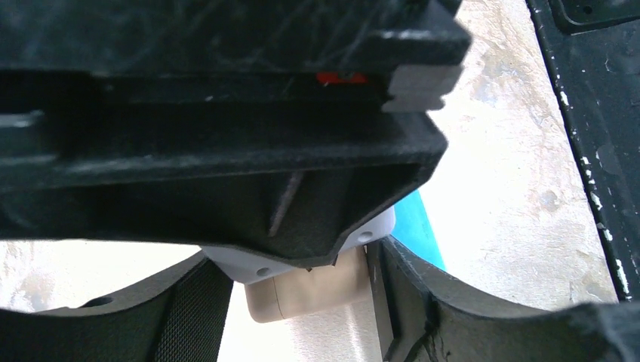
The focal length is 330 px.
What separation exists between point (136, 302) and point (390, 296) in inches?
2.92

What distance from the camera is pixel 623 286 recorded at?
186 millimetres

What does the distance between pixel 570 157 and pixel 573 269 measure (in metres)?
0.070

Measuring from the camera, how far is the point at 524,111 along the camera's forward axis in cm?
21.4

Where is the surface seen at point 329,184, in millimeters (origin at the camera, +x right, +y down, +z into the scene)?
(1, 0, 67)

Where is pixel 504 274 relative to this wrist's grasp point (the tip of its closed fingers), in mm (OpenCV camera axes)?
(116, 30, 45)

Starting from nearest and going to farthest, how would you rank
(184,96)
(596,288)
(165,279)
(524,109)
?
(184,96), (165,279), (596,288), (524,109)

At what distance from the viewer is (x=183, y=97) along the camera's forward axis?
0.043m

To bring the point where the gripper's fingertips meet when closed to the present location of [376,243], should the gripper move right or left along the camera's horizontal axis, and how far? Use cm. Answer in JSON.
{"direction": "right", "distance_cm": 2.9}

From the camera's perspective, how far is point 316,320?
0.192 metres

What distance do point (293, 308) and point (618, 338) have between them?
0.119 meters

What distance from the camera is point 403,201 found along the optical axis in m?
0.157

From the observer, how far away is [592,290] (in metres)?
0.189

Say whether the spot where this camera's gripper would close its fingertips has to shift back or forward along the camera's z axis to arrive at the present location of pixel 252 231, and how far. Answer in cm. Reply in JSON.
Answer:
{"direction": "back", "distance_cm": 7.3}

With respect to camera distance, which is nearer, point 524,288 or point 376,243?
point 376,243

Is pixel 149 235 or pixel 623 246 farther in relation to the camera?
pixel 623 246

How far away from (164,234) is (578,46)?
0.908ft

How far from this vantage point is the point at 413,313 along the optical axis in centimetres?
8.3

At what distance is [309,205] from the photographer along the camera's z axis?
0.072m

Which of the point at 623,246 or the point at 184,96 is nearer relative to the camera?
the point at 184,96

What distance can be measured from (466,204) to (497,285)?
5.1 centimetres

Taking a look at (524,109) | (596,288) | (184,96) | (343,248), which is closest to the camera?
(184,96)

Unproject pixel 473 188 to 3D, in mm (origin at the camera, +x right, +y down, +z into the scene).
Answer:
(94, 3, 205)

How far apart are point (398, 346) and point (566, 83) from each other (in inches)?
8.46

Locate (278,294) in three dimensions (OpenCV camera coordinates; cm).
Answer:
(-2.0, 4.7, 13.7)

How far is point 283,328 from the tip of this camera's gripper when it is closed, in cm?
7.8

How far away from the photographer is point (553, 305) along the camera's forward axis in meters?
0.188
